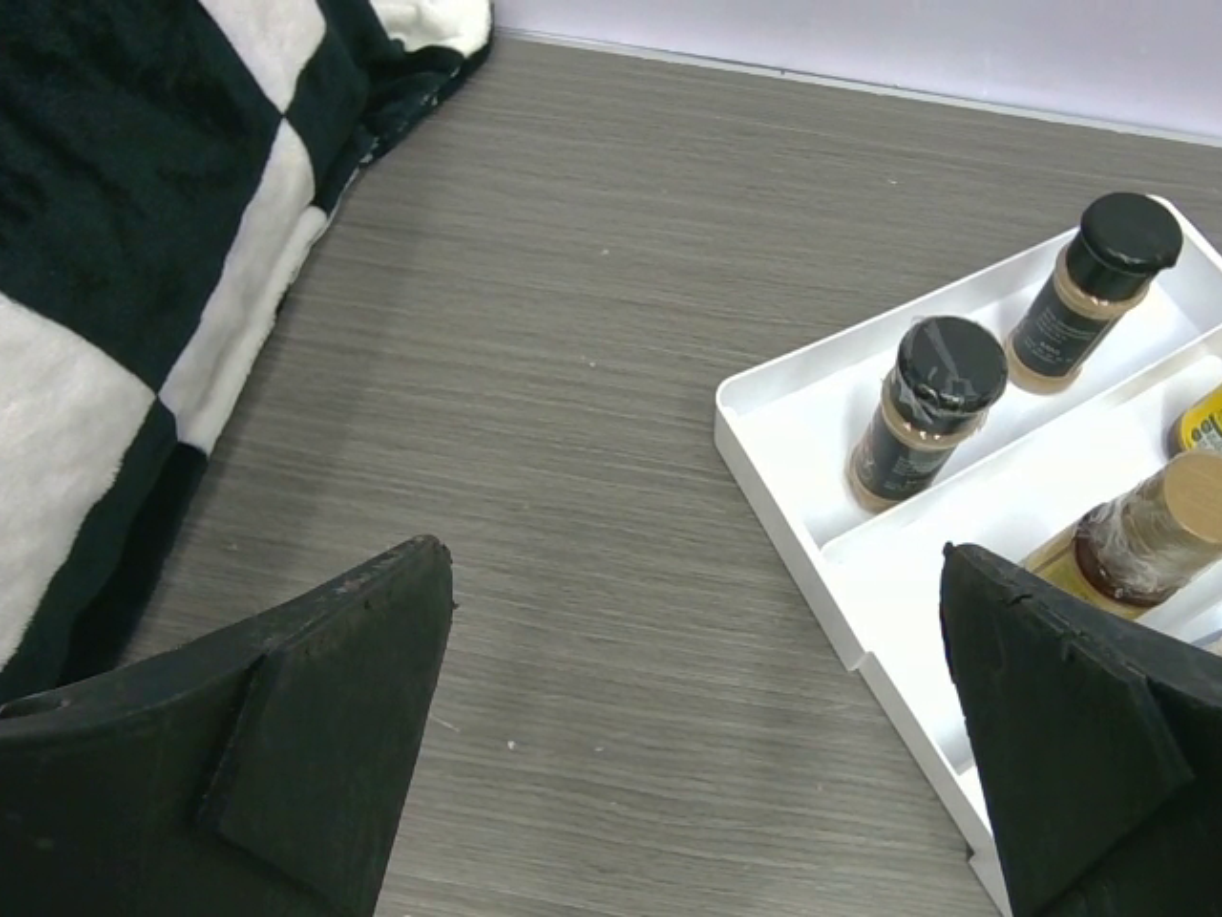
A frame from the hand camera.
Prompt: distance the black-capped jar located at (948, 377) and the tray located at (1064, 447)
(1) 0.081 metres
(2) 0.140 metres
Response: (2) 0.140 metres

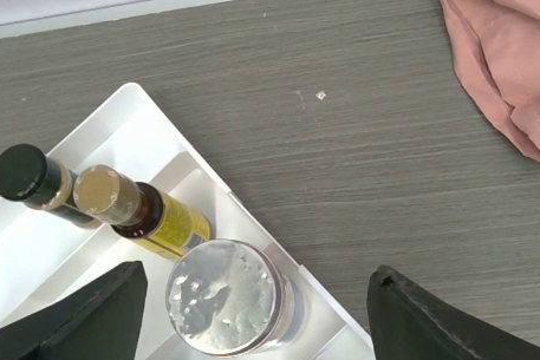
Prompt: distance the silver lid located at (225, 283) and the slim amber bottle located at (148, 216)
(1) 0.087 metres
(2) 0.147 metres
Response: (1) 0.087 metres

